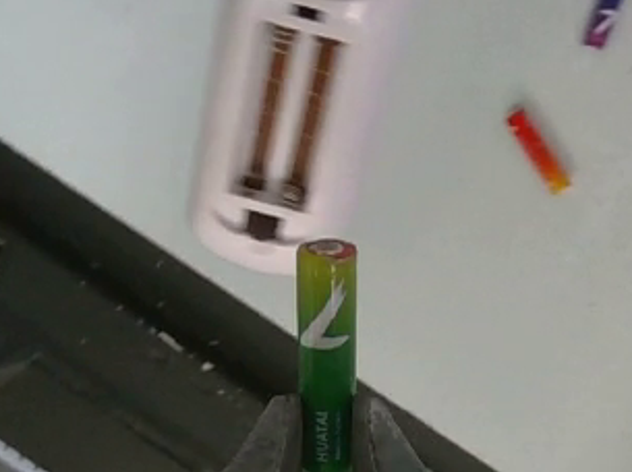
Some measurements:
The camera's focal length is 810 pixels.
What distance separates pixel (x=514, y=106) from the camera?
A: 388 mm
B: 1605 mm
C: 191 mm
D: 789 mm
A

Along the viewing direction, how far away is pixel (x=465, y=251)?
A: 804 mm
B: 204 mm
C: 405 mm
C

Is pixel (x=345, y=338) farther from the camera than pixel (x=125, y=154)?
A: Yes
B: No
B

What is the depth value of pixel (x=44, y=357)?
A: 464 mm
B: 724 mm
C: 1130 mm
A

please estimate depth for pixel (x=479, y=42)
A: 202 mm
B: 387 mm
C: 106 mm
B

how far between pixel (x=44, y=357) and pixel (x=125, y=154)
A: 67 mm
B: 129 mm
B

